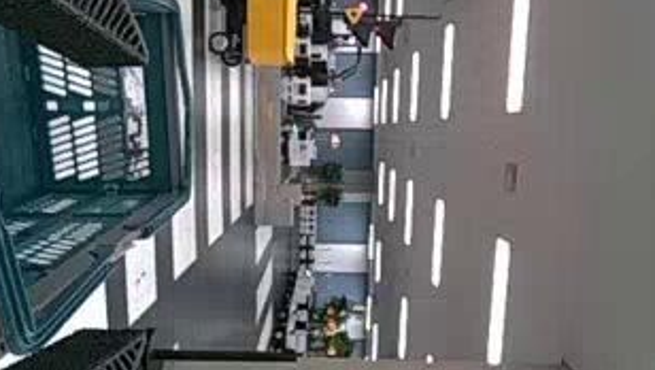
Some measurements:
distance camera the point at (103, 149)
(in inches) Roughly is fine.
The depth is 18 in.
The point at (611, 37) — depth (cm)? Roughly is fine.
The depth is 276 cm.
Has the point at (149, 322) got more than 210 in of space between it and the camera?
no
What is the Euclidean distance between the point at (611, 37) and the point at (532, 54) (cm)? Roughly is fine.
Best guess: 104 cm.
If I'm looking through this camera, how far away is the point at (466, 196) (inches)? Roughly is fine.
Maybe 211 in.
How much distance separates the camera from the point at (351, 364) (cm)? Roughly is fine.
About 304 cm from the camera.
